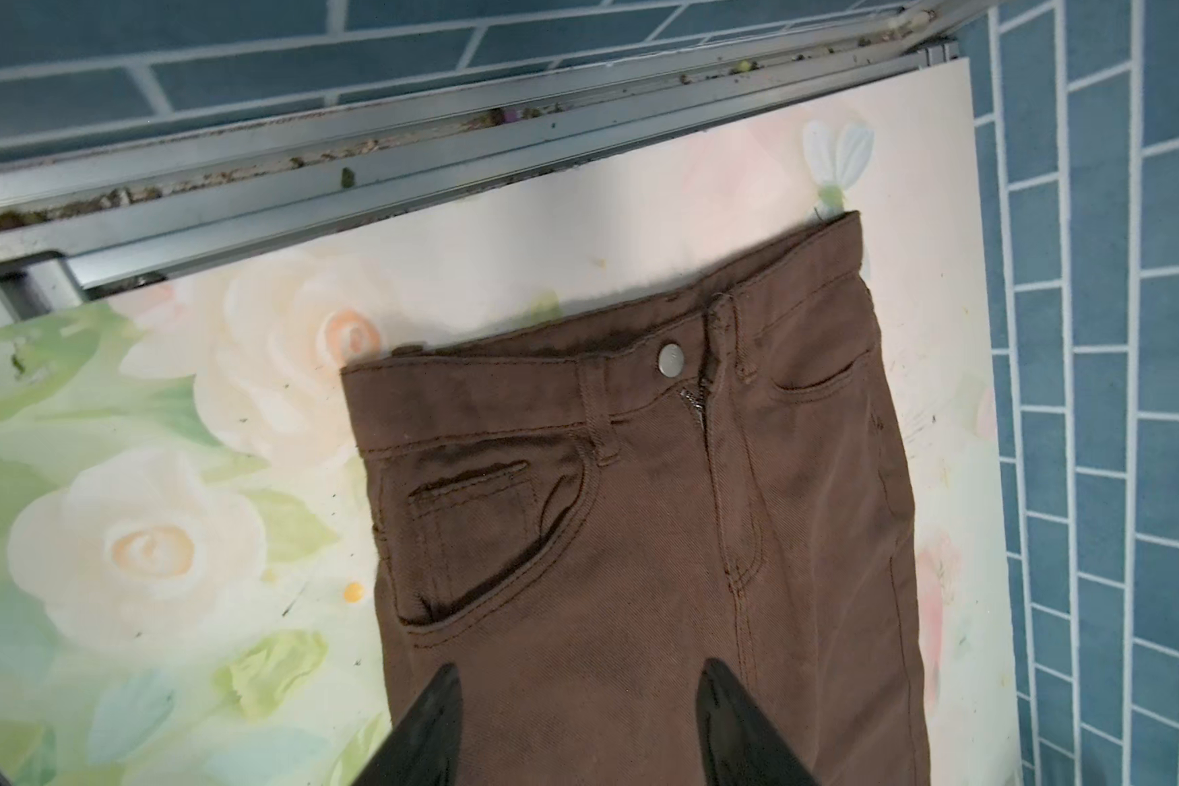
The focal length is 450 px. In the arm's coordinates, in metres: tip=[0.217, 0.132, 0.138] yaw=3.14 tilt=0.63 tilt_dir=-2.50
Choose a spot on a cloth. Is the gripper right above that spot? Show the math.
Cloth: pixel (624, 520)
Going straight down, the gripper lands at: (437, 518)
Gap right in the picture ~ 0.100 m
Gap up in the picture ~ -0.019 m
Picture right, in the arm's axes = (cos(yaw), sin(yaw)) = (cos(3.14), sin(3.14)) = (-1.000, 0.002)
Picture up, in the arm's axes = (-sin(yaw), cos(yaw)) = (-0.002, -1.000)
Move = gap right * picture right + gap up * picture up = 0.100 * (-1.000, 0.002) + (-0.019) * (-0.002, -1.000) = (-0.100, 0.019) m
New position = tip + move = (0.217, 0.132) + (-0.100, 0.019) = (0.117, 0.151) m
Distance to move = sqrt((-0.100)**2 + 0.019**2) = 0.102 m
Lined up (within 0.02 m)? 0.102 >= 0.02, so no
